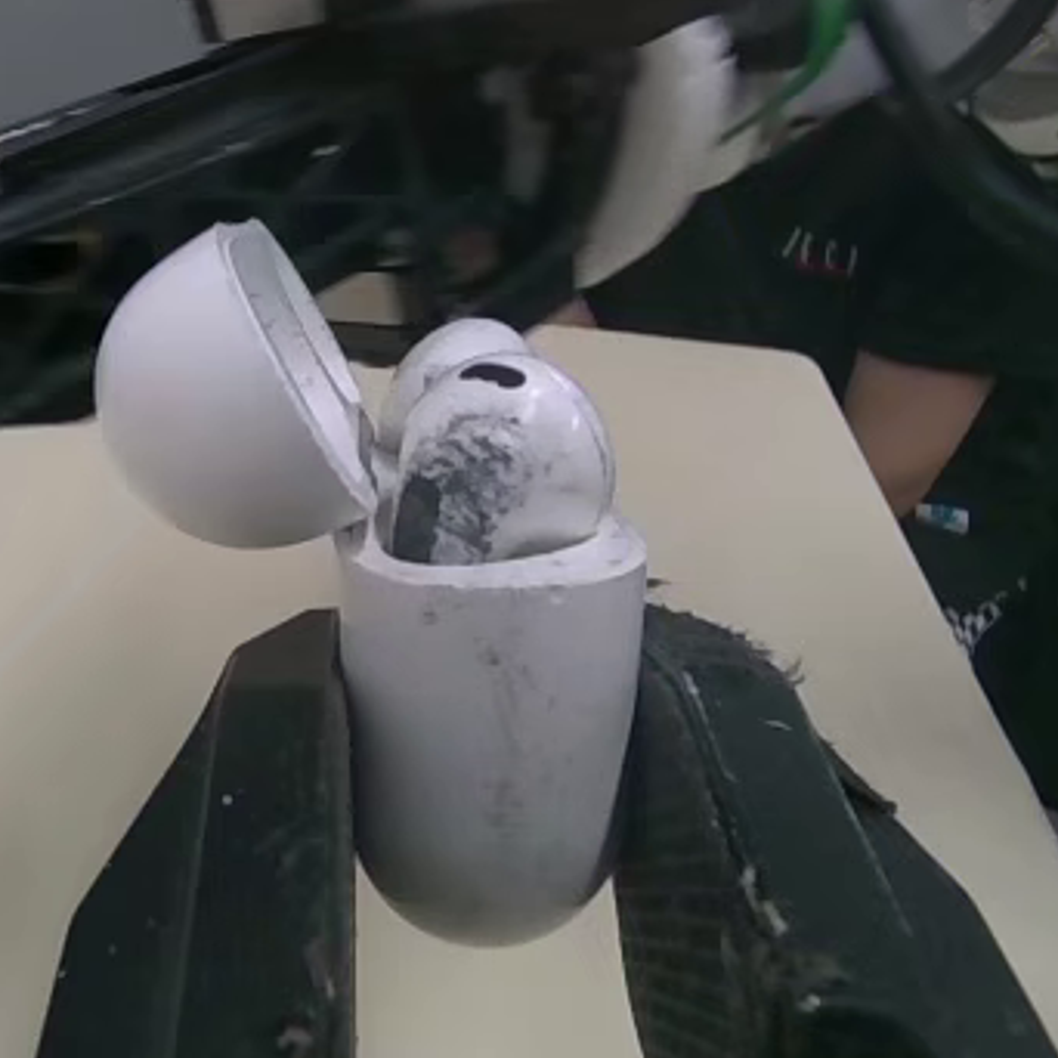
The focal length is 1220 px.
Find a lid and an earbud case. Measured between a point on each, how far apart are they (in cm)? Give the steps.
Lid: pixel (211, 388), depth: about 7.7 cm
Earbud case: pixel (484, 725), depth: about 7.5 cm
Gap across the image: about 2.7 cm
Depth gap = 7.7 - 7.5 = 0.2 cm
Straight-line distance = sqrt(gap across the image^2 + depth gap^2) = sqrt(2.7^2 + 0.2^2) = 2.7 cm
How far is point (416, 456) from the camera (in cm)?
7.8
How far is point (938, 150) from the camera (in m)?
0.18
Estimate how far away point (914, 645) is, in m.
0.38
